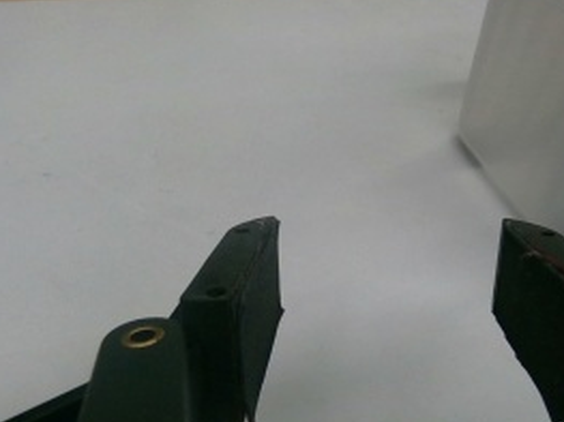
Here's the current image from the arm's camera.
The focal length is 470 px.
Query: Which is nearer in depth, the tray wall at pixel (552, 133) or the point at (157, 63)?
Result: tray wall at pixel (552, 133)
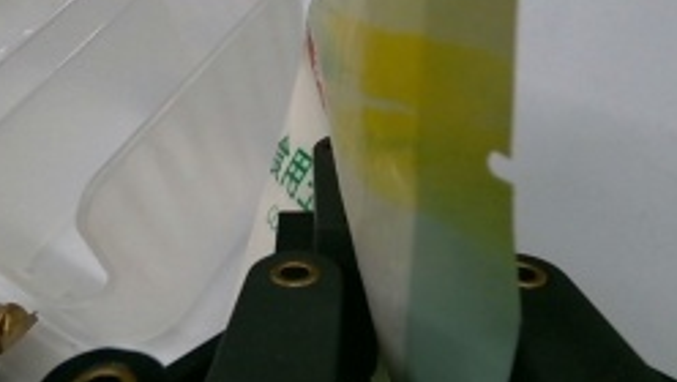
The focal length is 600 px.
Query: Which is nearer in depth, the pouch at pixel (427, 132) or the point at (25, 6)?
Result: pouch at pixel (427, 132)
